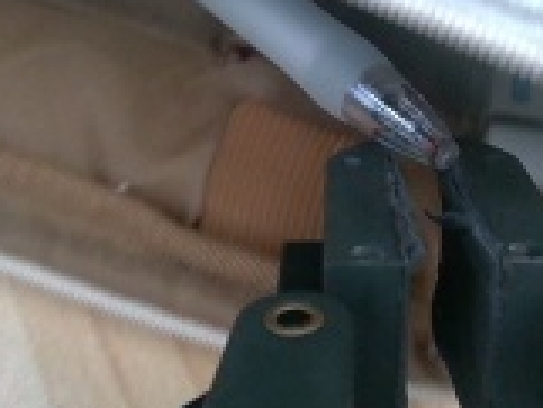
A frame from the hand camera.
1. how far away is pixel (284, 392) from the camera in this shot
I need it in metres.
The distance from the camera to pixel (284, 392) is 0.054 meters.
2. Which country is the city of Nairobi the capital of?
Nairobi is the capital of Kenya.
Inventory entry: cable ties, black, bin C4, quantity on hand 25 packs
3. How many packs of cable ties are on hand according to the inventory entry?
25 packs
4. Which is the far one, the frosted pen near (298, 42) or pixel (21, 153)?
Between the frosted pen near (298, 42) and pixel (21, 153), the object deeper in the scene is pixel (21, 153).
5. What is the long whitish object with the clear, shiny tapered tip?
A pen.
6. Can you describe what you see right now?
My dark gripper jaws are at a whitish pen with a clear tip, over an open tan fabric pouch with a pale zipper and a ribbed orange-brown item inside.
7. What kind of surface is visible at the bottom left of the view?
It is a pale, light-brown surface that looks like wood.
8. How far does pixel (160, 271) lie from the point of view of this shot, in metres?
Looking through the camera, pixel (160, 271) is about 0.132 meters away.
